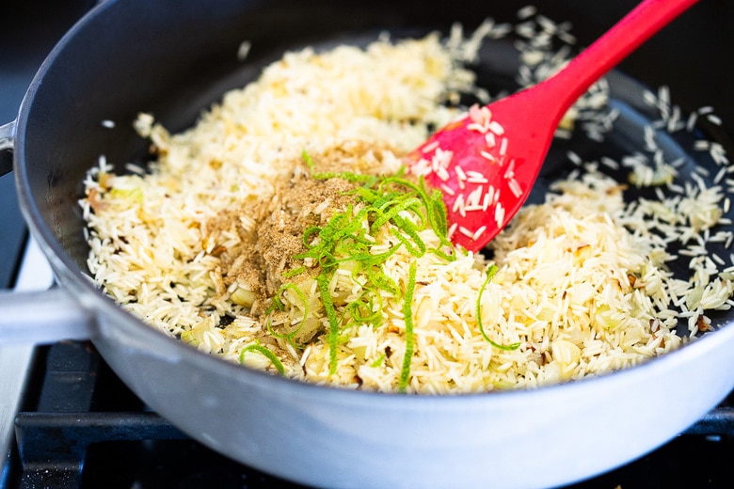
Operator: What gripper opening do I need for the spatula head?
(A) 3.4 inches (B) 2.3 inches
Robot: B
